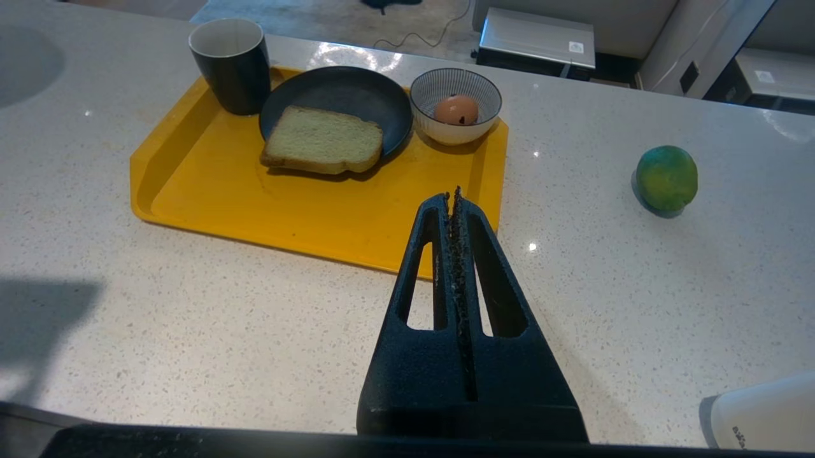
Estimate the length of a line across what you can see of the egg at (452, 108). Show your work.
Physical size ≈ 5.5 cm
Opposite edges: (435, 107), (478, 111)
Size in pixels = √((478 − 435)² + (111 − 107)²) = 43 px
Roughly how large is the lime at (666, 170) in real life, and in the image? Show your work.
Physical size ≈ 7.6 cm
Opposite edges: (666, 145), (666, 210)
Size in pixels = 210 − 145 = 65 px
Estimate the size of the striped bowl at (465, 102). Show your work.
Physical size ≈ 11.3 cm
Opposite edges: (413, 113), (500, 96)
Size in pixels = √((500 − 413)² + (113 − 96)²) = 89 px
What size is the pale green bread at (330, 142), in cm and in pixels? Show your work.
Physical size ≈ 13.5 cm
Opposite edges: (271, 134), (381, 149)
Size in pixels = √((381 − 271)² + (149 − 134)²) = 111 px
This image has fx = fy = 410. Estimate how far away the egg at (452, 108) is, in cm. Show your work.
Depth = focal length × physical size / size in pixels = 410 × 5.5 / 43 = 52.4 cm
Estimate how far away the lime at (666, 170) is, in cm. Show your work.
Depth = focal length × physical size / size in pixels = 410 × 7.6 / 65 = 47.9 cm
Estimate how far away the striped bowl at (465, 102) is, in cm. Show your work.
Depth = focal length × physical size / size in pixels = 410 × 11.3 / 89 = 52.1 cm
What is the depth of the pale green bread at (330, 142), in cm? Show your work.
Depth = focal length × physical size / size in pixels = 410 × 13.5 / 111 = 49.9 cm
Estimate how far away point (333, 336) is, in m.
0.390
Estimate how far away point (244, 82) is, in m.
0.515
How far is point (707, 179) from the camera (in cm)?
52.9
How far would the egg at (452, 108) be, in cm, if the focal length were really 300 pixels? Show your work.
Depth = focal length × physical size / size in pixels = 300 × 5.5 / 43 = 38.4 cm
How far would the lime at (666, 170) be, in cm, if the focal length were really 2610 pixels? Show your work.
Depth = focal length × physical size / size in pixels = 2610 × 7.6 / 65 = 305.2 cm
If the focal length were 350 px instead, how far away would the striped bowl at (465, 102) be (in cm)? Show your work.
Depth = focal length × physical size / size in pixels = 350 × 11.3 / 89 = 44.4 cm
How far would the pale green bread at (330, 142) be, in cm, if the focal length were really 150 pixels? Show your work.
Depth = focal length × physical size / size in pixels = 150 × 13.5 / 111 = 18.2 cm
